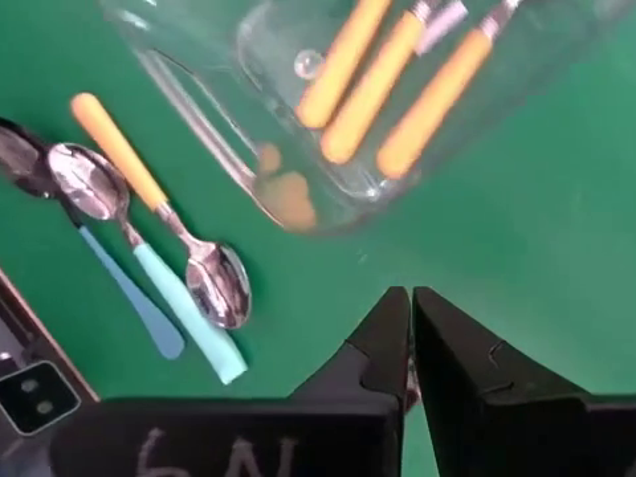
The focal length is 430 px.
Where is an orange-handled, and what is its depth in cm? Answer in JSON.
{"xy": [122, 146], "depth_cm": 28.2}
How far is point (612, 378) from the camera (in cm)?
26.0
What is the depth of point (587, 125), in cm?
25.1
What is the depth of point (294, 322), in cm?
28.5
